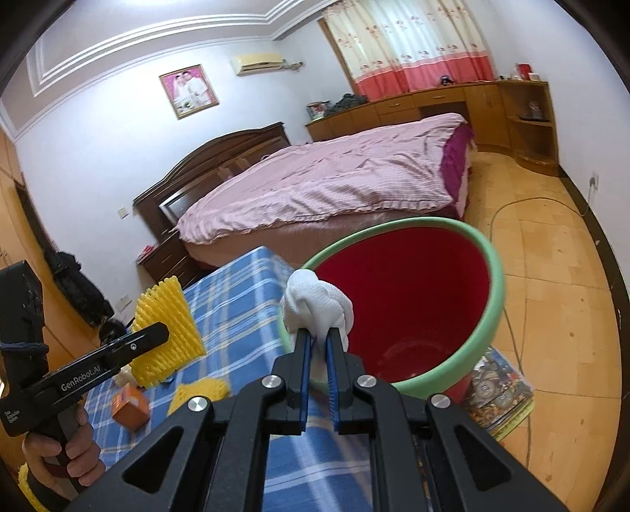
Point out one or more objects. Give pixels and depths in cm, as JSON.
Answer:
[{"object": "mat", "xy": [496, 398], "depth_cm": 26.7}, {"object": "crumpled white tissue", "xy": [315, 303], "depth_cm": 12.3}, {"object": "bin", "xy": [484, 248], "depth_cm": 19.5}]

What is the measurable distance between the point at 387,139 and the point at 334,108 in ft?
6.855

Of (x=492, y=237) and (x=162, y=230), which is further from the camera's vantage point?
(x=162, y=230)

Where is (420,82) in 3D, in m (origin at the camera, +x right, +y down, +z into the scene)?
(1.269, -2.315, 2.034)

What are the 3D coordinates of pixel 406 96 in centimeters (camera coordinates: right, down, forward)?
(104.8, -205.2, 209.6)

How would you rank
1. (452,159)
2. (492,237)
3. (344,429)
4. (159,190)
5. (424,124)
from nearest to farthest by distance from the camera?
(344,429), (452,159), (492,237), (424,124), (159,190)

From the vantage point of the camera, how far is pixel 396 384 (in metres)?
0.159

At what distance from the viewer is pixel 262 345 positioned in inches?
10.70

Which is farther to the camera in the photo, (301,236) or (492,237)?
(492,237)

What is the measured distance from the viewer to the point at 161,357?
6.53 inches

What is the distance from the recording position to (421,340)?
1.304 ft

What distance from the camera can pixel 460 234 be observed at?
9.48 inches

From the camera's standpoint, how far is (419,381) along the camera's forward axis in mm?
153

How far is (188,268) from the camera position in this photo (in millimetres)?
1878

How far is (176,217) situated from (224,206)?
2.602ft

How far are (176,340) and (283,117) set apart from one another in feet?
11.457

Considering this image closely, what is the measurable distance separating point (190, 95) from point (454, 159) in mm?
2663

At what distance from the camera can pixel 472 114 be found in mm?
1742
